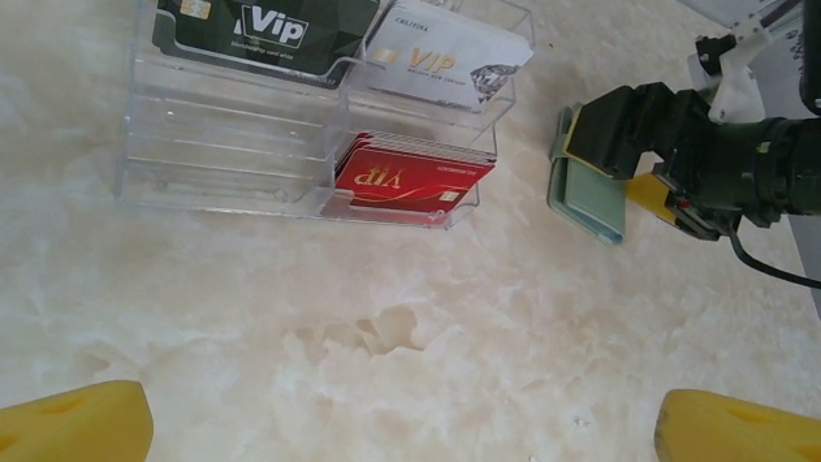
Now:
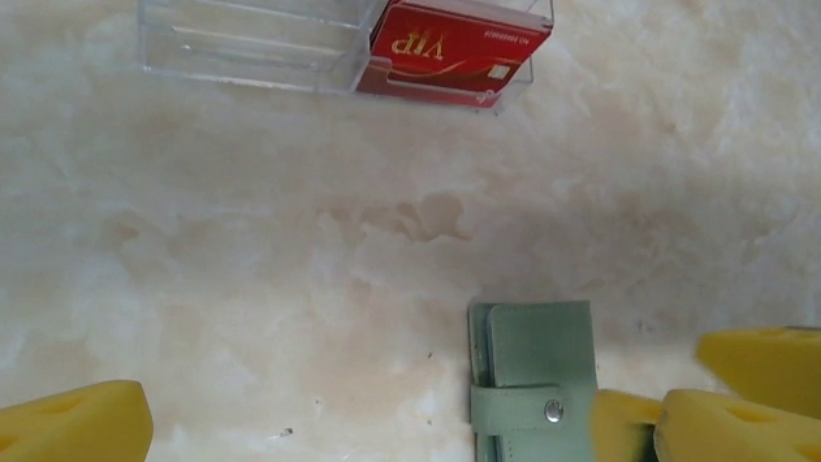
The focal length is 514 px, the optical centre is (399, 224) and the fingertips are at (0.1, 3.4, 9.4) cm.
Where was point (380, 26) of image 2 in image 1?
[345, 164]
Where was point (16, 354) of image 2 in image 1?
out of view
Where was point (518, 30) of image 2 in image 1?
[466, 165]
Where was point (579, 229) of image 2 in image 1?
[522, 333]
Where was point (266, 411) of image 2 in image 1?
out of view
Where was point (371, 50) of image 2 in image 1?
[336, 181]
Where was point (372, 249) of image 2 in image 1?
[334, 365]
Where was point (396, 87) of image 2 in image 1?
[357, 211]
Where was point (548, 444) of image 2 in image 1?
out of view
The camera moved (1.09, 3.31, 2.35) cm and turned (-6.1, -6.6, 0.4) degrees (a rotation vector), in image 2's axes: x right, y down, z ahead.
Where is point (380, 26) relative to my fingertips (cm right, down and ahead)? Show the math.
Same point in image 1: (345, 164)
Lens distortion: small
Corrected for the turn = (345, 164) rotated by (6.1, 6.6, -0.4) degrees = (403, 108)
Shift in y = 108 − 26 = 82 px
Pixels from centre = 108 − 224 = -116 px
Depth = (focal length × move down − pixels from centre × move ahead) / shift = (514 × 3.31 − (-116) × 2.35) / 82 = (1701.34 − (-272.6)) / 82 = 1973.94 / 82 = 24.1 cm
Right of the camera = (x − centre x) × depth / focal length = (380 − 399) × 24.1 / 514 = -0.9 cm
Down from the camera = (y − centre y) × depth / focal length = (26 − 224) × 24.1 / 514 = -9.3 cm
From the fingertips = (right, down, depth) − fingertips = (-0.9, -9.3, 24.1) − (0.1, 3.4, 9.4) = (-1.0, -12.7, 14.7) cm
Between the fingers? no
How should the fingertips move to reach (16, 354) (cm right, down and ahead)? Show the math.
Same point in image 1: out of view, so can't triangulate
Depth by eye ≈ 18.8 cm
Right of the camera ≈ -14.3 cm
Down from the camera ≈ 4.8 cm
From the fingertips = (right, down, depth) − fingertips = (-14.3, 4.8, 18.8) − (0.1, 3.4, 9.4) = (-14.4, 1.4, 9.4) cm
Between the fingers? no
